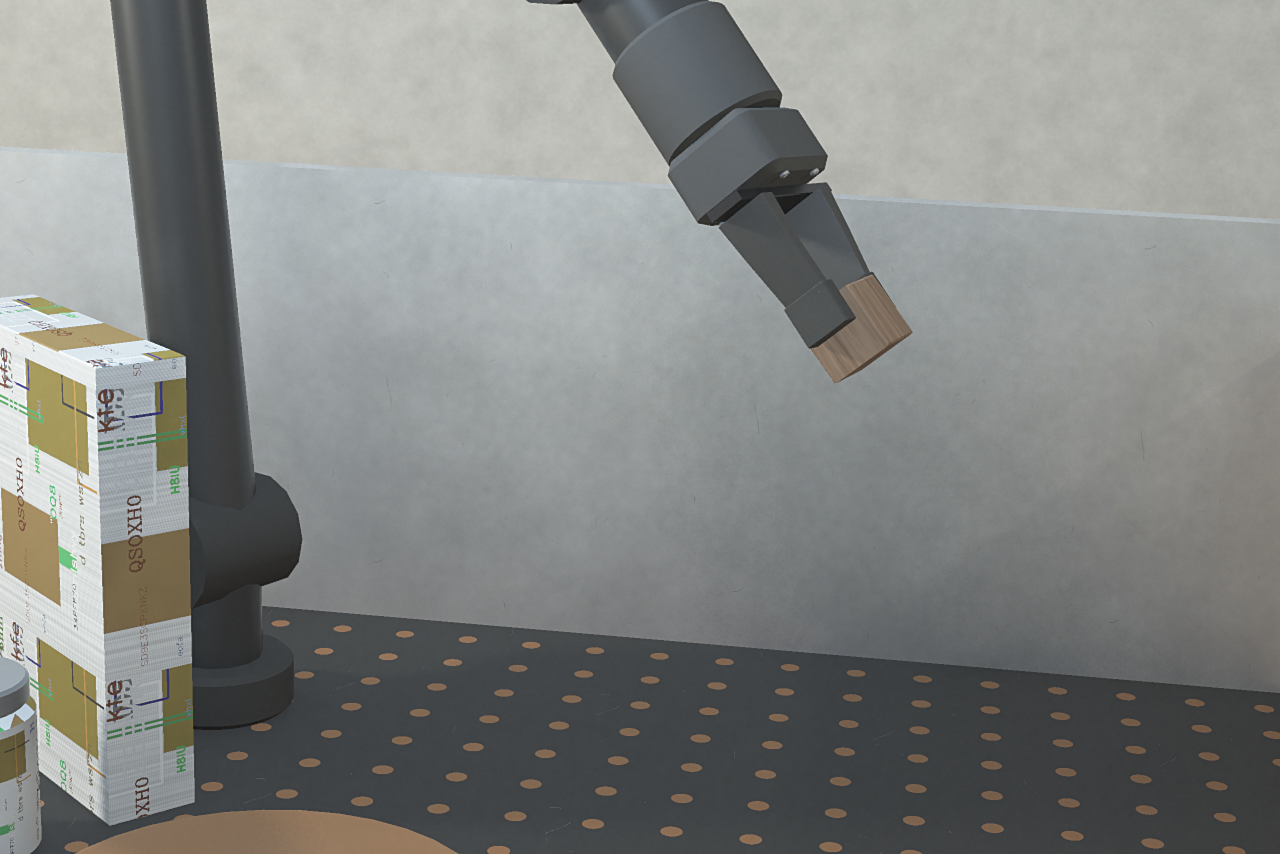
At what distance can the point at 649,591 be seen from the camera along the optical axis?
5.071ft

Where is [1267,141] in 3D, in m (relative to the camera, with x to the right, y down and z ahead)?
(0.966, -0.439, 3.304)

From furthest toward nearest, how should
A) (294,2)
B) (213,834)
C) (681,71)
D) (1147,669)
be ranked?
(294,2)
(1147,669)
(213,834)
(681,71)

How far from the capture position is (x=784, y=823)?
1265 mm

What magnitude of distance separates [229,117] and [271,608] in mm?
1838

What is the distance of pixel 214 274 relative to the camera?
4.372ft

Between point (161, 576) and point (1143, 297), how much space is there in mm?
671

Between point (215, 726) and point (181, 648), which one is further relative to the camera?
point (215, 726)

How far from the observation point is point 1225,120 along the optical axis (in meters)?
3.296

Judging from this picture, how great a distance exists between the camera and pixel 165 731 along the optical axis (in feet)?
4.068

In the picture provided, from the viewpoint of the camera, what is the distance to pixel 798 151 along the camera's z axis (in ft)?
3.447

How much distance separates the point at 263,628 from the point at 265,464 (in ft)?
0.391

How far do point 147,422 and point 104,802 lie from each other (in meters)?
0.225

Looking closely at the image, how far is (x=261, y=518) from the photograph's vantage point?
1.368m

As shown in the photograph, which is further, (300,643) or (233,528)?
(300,643)

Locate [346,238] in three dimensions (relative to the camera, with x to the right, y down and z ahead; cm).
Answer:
(-20.7, -13.3, 151.3)

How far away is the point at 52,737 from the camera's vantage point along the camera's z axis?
4.187ft
